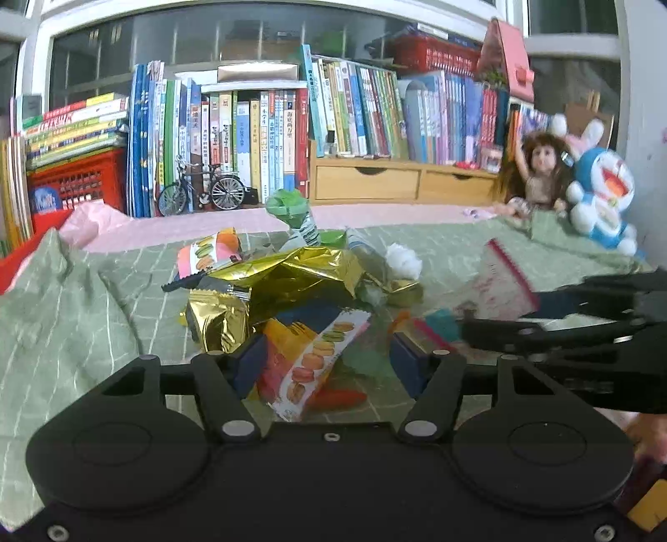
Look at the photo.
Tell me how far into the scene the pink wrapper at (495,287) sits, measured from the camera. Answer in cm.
The camera is 17.6 centimeters from the pink wrapper at (495,287).
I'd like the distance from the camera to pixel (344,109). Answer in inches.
I'd say 24.0 inches.
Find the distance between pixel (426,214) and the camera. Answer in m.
0.584 meters from the camera.
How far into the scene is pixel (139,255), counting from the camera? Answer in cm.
Maybe 35.5 centimeters.
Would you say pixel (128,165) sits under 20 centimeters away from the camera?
no
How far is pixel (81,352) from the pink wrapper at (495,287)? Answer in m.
Around 0.312 meters, point to point.
